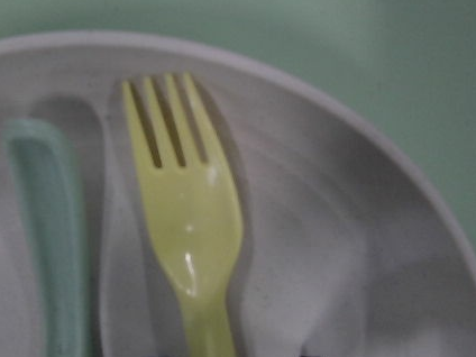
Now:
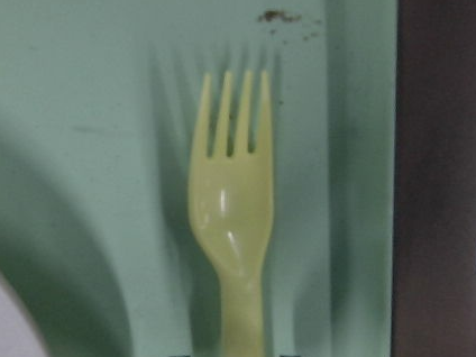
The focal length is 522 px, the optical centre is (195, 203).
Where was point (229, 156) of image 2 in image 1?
moved
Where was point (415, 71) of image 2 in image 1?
out of view
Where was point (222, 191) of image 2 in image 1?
moved
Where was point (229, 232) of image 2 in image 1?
moved
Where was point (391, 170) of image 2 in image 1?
out of view
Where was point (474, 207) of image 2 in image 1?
out of view
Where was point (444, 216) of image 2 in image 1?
out of view
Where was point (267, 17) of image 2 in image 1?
out of view
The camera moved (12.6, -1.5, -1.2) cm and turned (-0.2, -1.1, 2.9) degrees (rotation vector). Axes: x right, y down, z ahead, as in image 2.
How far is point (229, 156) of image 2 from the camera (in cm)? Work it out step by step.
In image 1: it moved, so can't triangulate
Depth ≈ 14.7 cm
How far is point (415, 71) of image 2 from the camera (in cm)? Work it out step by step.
In image 1: out of view, so can't triangulate
Depth ≈ 14.7 cm
